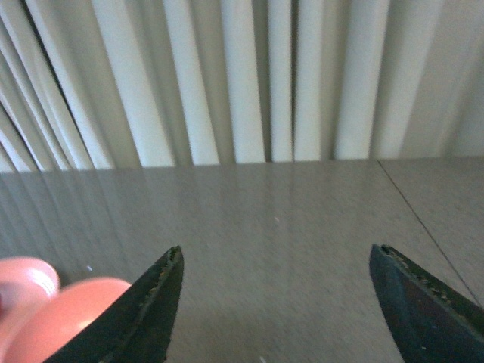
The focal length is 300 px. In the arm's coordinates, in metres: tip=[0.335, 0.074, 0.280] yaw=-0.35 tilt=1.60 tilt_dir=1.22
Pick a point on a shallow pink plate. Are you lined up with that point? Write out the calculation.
Shallow pink plate: at (57, 321)
Going straight down, the gripper lands: below the picture
Gap right in the picture ≈ -0.250 m
Gap up in the picture ≈ 0.155 m
Picture right, in the arm's axes = (cos(yaw), sin(yaw)) = (cos(-0.35), sin(-0.35)) = (0.939, -0.343)
Picture up, in the arm's axes = (-sin(yaw), cos(yaw)) = (0.343, 0.939)
Move = gap right × picture right + gap up × picture up = -0.250 × (0.939, -0.343) + 0.155 × (0.343, 0.939) = (-0.182, 0.231) m
Target = tip + move = (0.335, 0.074) + (-0.182, 0.231) = (0.153, 0.305) m
Distance to move = √((-0.182)² + 0.231²) = 0.294 m
Lined up (within 0.02 m)? 0.294 ≥ 0.02, so no
